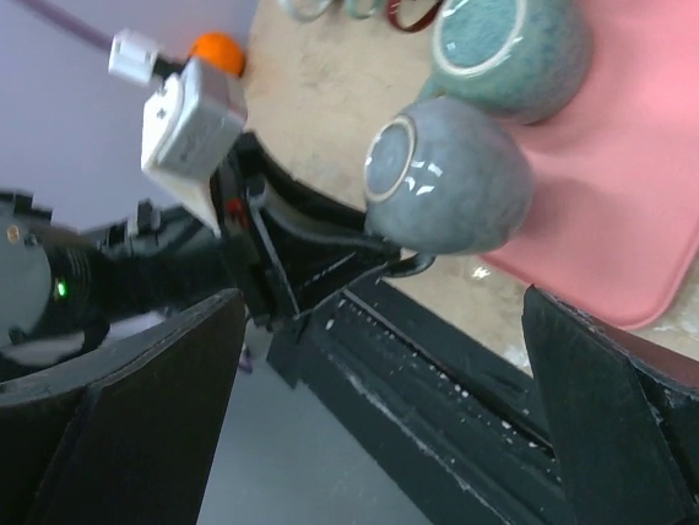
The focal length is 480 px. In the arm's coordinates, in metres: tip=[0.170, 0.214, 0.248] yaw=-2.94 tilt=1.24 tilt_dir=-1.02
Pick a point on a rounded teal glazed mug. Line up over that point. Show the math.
Rounded teal glazed mug: at (505, 41)
Going straight down, the gripper lands at: (635, 321)
Gap right in the picture ≈ -0.030 m
Gap up in the picture ≈ 0.173 m
Picture right, in the arm's axes = (cos(yaw), sin(yaw)) = (cos(-2.94), sin(-2.94)) = (-0.980, -0.200)
Picture up, in the arm's axes = (-sin(yaw), cos(yaw)) = (0.200, -0.980)
Move = gap right · picture right + gap up · picture up = -0.030 · (-0.980, -0.200) + 0.173 · (0.200, -0.980) = (0.064, -0.164) m
Goal = tip + move = (0.170, 0.214) + (0.064, -0.164) = (0.234, 0.050) m
Length of the move = √(0.064² + (-0.164)²) = 0.176 m
Lined up before moving (within 0.02 m)? 0.176 ≥ 0.02, so no
